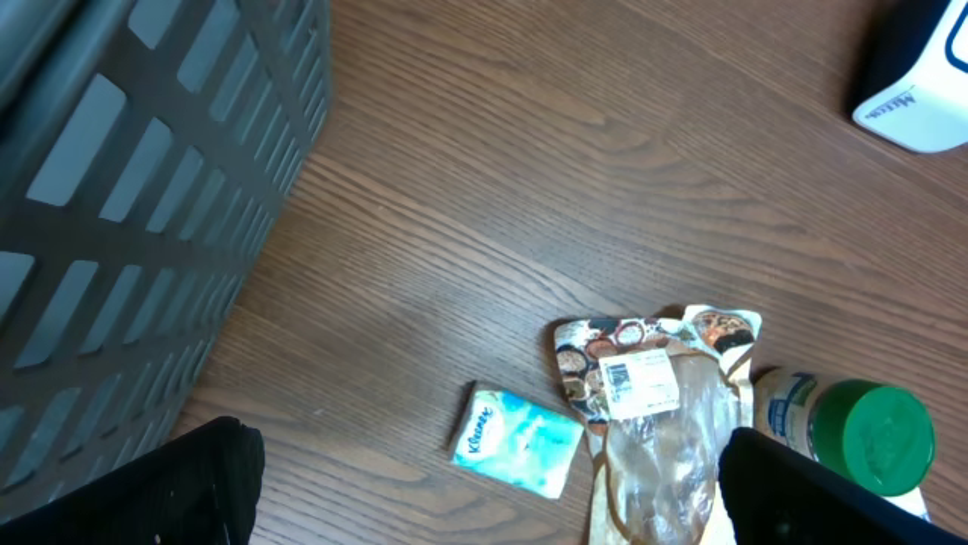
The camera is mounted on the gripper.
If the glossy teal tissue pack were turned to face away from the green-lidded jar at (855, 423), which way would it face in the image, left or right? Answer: left
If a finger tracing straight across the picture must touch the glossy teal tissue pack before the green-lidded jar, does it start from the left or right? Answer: left
